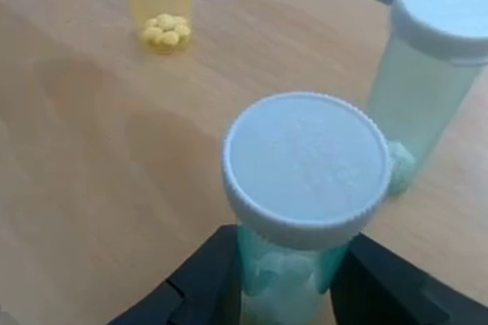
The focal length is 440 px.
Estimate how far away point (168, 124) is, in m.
0.15
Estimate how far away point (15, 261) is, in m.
0.12
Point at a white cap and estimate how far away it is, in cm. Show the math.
Location: (305, 148)
Edges: (223, 171), (389, 171)
Size in pixels = 389 - 223 = 166 px
Physical size ≈ 2.6 cm
Depth = focal length × physical size / size in pixels = 440 × 2.6 / 166 = 6.9 cm
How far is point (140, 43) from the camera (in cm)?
17.6
